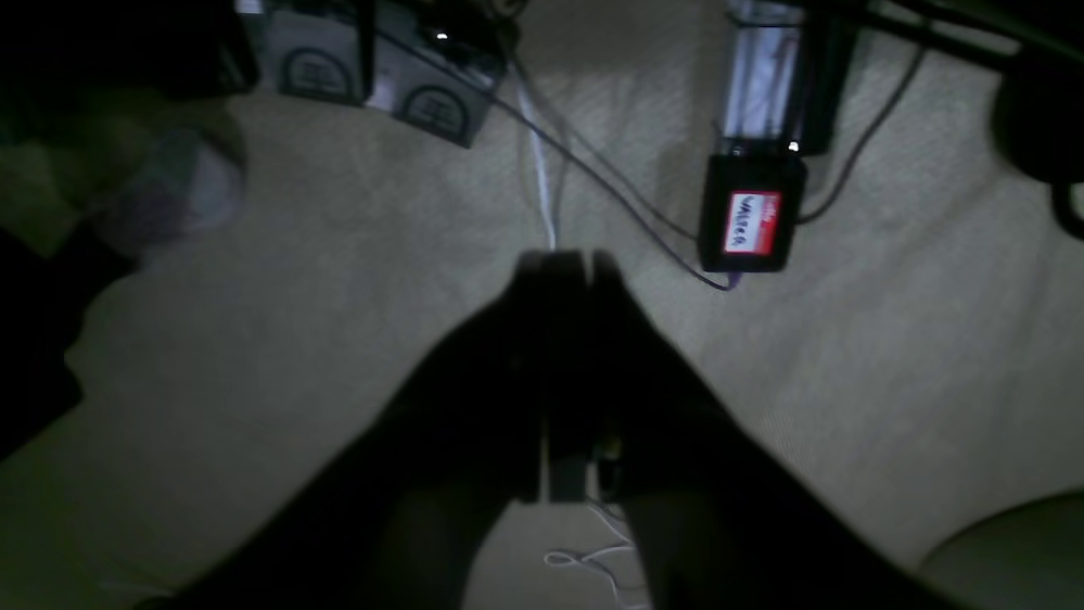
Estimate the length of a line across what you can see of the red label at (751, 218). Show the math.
True span ~ 7.0 cm
Edge pixels: (745, 254), (757, 191)
Span in pixels = sqrt((757 - 745)**2 + (254 - 191)**2) = 64 px
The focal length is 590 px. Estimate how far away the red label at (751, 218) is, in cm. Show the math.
Depth = focal length * true span / span in pixels = 590 * 7.0 / 64 = 64.5 cm
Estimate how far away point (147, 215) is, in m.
0.704
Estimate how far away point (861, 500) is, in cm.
96.7
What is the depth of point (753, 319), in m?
0.776
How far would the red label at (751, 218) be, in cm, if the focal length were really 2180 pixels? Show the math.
Depth = focal length * true span / span in pixels = 2180 * 7.0 / 64 = 238.4 cm
